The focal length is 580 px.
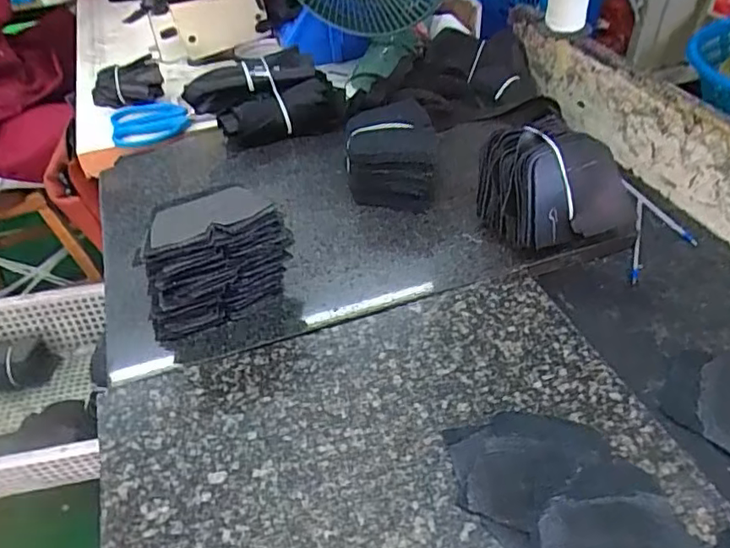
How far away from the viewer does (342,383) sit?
40.8cm

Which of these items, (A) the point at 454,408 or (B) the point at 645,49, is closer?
(A) the point at 454,408

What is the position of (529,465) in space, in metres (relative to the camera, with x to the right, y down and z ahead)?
(0.100, 0.116, 0.350)

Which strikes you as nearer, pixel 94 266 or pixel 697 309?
pixel 697 309

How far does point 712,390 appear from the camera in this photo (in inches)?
16.27

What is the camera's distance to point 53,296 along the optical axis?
3.373 feet

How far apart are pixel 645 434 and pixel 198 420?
29.4 cm

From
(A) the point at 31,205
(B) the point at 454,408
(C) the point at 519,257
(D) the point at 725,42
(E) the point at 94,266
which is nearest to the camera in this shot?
(B) the point at 454,408

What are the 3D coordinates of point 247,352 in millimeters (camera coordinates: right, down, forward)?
(-89, 59, 435)

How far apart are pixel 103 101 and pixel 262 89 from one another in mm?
252

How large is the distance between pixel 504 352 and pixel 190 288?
236 mm

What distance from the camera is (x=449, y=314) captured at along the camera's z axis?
1.499 feet

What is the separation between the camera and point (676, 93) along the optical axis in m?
0.567

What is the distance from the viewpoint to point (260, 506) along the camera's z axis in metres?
0.345

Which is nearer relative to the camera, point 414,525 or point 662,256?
point 414,525

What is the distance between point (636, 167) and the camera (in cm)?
62.9

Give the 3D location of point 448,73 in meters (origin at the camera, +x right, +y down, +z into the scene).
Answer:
(0.109, -0.261, 0.754)

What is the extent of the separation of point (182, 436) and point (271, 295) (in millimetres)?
136

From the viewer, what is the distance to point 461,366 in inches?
16.48

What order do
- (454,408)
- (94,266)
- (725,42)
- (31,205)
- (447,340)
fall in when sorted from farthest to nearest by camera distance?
1. (725,42)
2. (94,266)
3. (31,205)
4. (447,340)
5. (454,408)

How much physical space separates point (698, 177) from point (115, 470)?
0.560 meters

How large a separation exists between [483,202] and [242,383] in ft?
0.893

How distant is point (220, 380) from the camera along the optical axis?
1.360 feet
